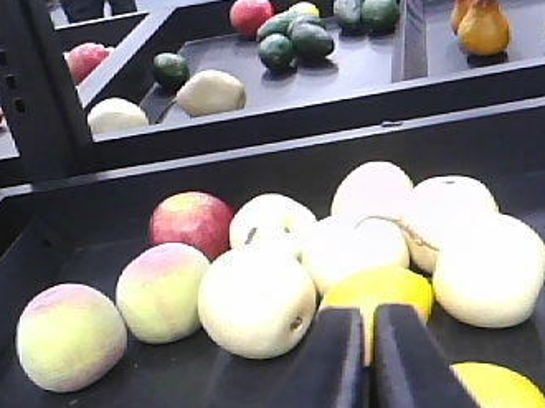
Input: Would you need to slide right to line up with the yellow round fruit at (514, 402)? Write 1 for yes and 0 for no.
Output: 1
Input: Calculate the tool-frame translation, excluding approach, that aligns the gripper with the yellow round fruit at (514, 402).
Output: 8.5cm to the right, 20.7cm down
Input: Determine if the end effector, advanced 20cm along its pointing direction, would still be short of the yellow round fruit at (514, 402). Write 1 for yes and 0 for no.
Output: 1
